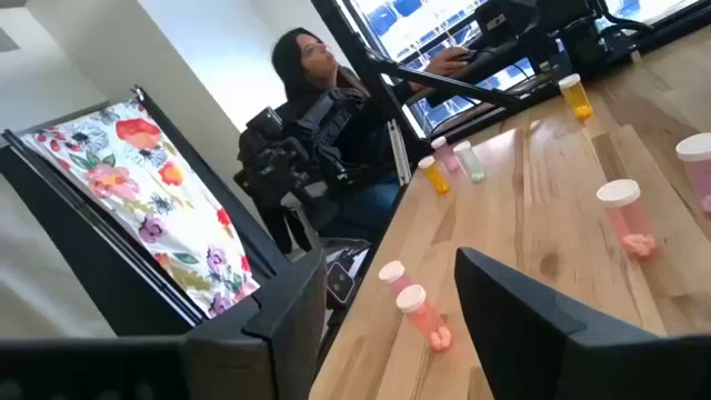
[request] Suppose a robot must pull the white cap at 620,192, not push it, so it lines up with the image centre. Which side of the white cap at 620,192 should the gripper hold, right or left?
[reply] left
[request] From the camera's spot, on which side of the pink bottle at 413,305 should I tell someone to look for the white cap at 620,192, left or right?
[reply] right
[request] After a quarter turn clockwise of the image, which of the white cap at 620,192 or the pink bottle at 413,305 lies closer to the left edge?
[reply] the pink bottle
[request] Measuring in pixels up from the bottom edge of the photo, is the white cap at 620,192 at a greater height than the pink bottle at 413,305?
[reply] yes
